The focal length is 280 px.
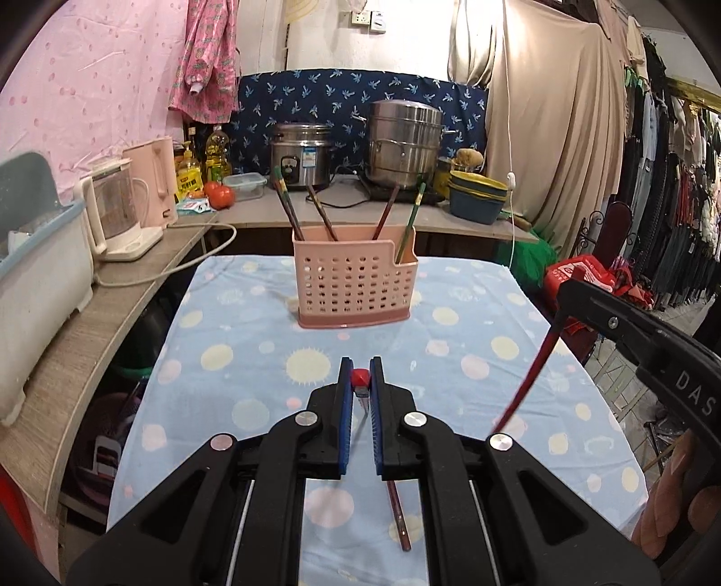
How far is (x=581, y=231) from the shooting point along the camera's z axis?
105.3cm

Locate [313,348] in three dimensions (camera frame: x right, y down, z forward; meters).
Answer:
(-0.070, 0.082, 0.397)

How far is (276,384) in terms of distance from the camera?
338 millimetres

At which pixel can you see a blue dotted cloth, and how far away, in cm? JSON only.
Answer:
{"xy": [225, 361], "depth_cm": 35.7}

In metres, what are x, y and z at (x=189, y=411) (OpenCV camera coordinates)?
(-0.219, 0.151, 0.279)

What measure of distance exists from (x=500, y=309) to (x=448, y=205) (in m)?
0.65

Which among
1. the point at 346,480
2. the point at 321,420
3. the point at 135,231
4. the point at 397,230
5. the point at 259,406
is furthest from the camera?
the point at 135,231

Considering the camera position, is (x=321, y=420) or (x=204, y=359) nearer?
(x=321, y=420)

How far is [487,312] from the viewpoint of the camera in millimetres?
494

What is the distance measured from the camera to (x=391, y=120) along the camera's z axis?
79.0 cm

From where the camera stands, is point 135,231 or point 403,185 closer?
point 135,231

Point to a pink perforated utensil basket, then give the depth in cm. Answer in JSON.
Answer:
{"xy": [356, 280], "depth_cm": 39.8}

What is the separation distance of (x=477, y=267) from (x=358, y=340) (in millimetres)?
401

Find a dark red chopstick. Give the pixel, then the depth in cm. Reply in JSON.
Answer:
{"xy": [399, 519], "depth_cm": 20.2}

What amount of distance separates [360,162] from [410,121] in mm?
502

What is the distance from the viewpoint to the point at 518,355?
39.9cm

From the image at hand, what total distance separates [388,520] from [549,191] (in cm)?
152.2

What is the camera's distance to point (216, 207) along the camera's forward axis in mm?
772

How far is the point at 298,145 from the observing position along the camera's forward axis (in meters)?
0.87

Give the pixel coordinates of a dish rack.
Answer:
(36, 271)

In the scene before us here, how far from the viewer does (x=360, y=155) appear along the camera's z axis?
121.6 centimetres

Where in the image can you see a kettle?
[113,217]
